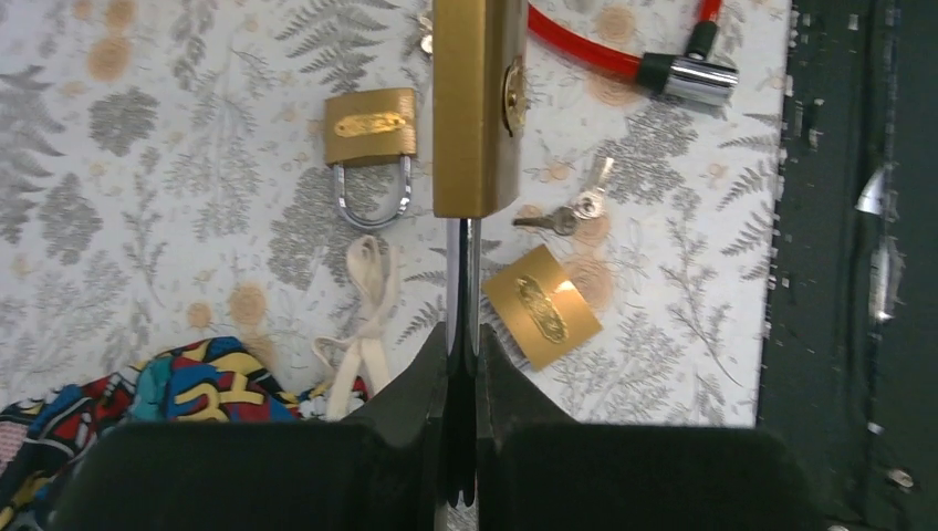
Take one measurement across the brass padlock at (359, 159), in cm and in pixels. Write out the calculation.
Actual size: about 6.0 cm
Endpoints: (326, 160), (411, 158)
Size in the image = sqrt((411 - 326)^2 + (160 - 158)^2) = 85 px
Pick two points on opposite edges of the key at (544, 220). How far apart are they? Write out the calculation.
Actual size: about 4.4 cm
Endpoints: (513, 220), (579, 220)
Size in the image = 579 - 513 = 66 px
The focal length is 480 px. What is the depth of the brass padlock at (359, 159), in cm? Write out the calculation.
Distance = focal length * actual size / size in the image = 480 * 6.0 / 85 = 33.9 cm
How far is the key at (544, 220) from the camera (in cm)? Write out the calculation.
Distance = focal length * actual size / size in the image = 480 * 4.4 / 66 = 32.0 cm
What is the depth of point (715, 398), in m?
0.293
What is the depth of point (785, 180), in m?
0.305
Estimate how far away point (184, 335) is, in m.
0.348
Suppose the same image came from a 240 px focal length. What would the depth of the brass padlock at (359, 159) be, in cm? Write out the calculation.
Distance = focal length * actual size / size in the image = 240 * 6.0 / 85 = 16.9 cm
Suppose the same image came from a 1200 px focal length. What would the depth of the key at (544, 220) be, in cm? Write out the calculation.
Distance = focal length * actual size / size in the image = 1200 * 4.4 / 66 = 80.0 cm
